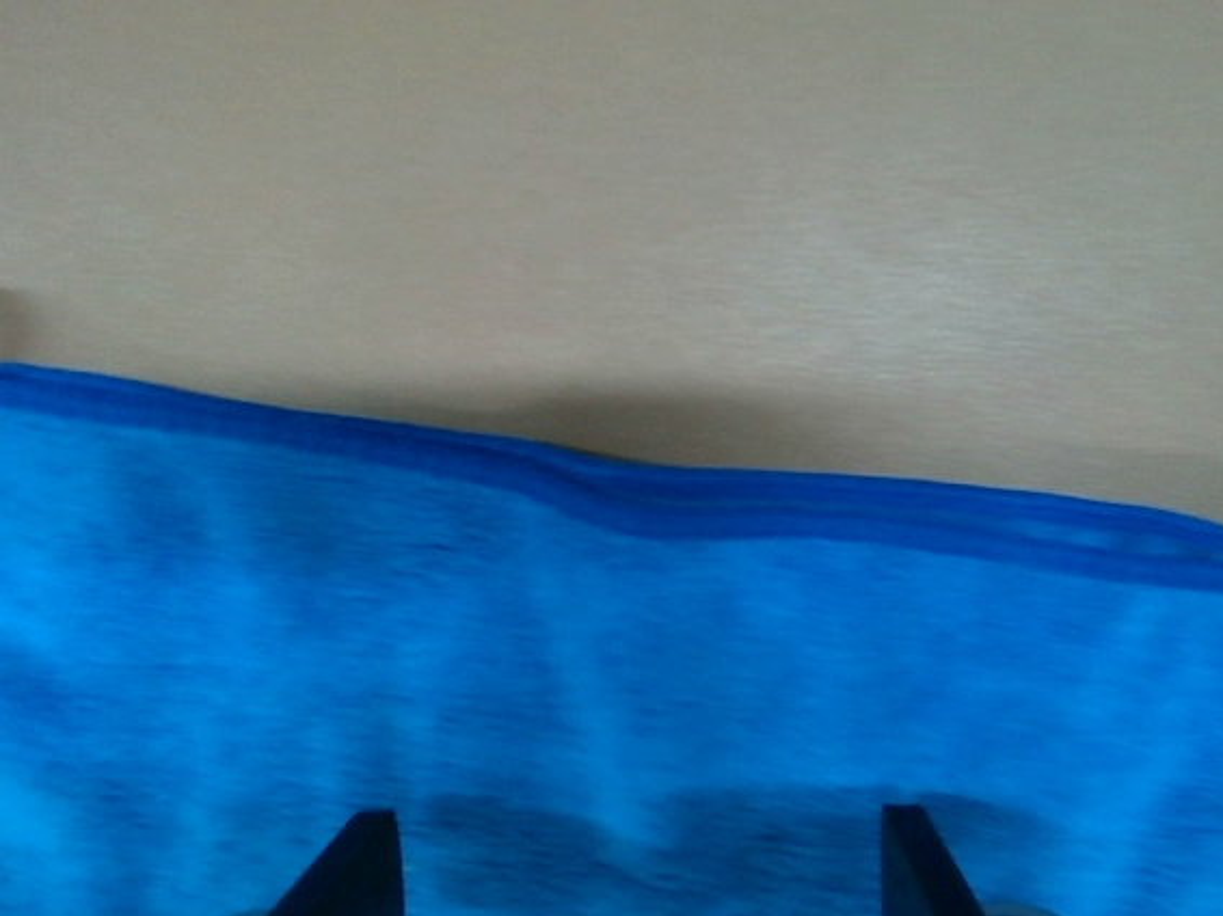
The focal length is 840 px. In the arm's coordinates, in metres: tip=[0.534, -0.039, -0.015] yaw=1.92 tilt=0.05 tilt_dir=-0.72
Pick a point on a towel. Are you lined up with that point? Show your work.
Towel: at (694, 716)
Where the gripper would land: (641, 826)
Offset right in the image ≈ 0.011 m
Offset up in the image ≈ 0.027 m
Image right, in the arm's axes = (cos(yaw), sin(yaw)) = (cos(1.92), sin(1.92)) = (-0.342, 0.940)
Image up, in the arm's axes = (-sin(yaw), cos(yaw)) = (-0.940, -0.342)
Move = offset right × image right + offset up × image up = 0.011 × (-0.342, 0.940) + 0.027 × (-0.940, -0.342) = (-0.029, 0.001) m
Goal = tip + move = (0.534, -0.039) + (-0.029, 0.001) = (0.505, -0.038) m
Length of the move = √((-0.029)² + 0.001²) = 0.029 m
Lined up (within 0.02 m)? 0.029 ≥ 0.02, so no
